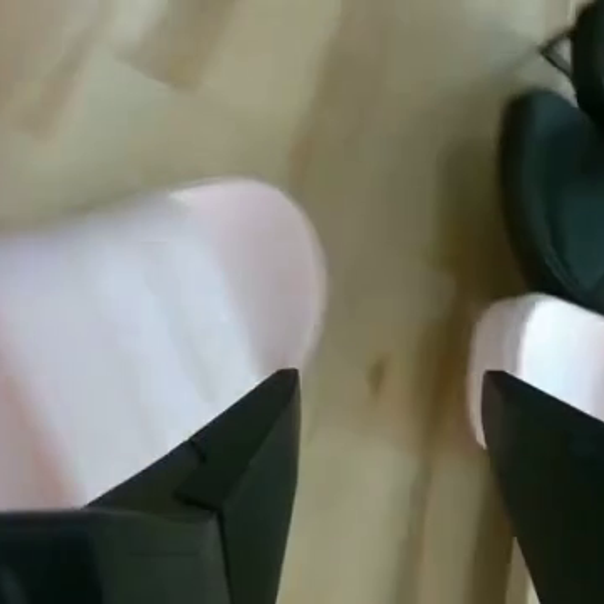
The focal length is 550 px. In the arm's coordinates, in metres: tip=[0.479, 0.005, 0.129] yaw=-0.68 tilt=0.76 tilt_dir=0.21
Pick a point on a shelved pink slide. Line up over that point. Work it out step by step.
Shelved pink slide: pixel (74, 336)
Going straight down, the gripper lands at: (206, 400)
Offset right in the image ≈ -0.055 m
Offset up in the image ≈ 0.016 m
Image right, in the arm's axes = (cos(yaw), sin(yaw)) = (cos(-0.68), sin(-0.68)) = (0.778, -0.629)
Image up, in the arm's axes = (-sin(yaw), cos(yaw)) = (0.629, 0.778)
Move = offset right · image right + offset up · image up = -0.055 · (0.778, -0.629) + 0.016 · (0.629, 0.778) = (-0.033, 0.047) m
Goal = tip + move = (0.479, 0.005) + (-0.033, 0.047) = (0.446, 0.052) m
Length of the move = √((-0.033)² + 0.047²) = 0.057 m
Lined up before the move (within 0.02 m)? 0.057 ≥ 0.02, so no
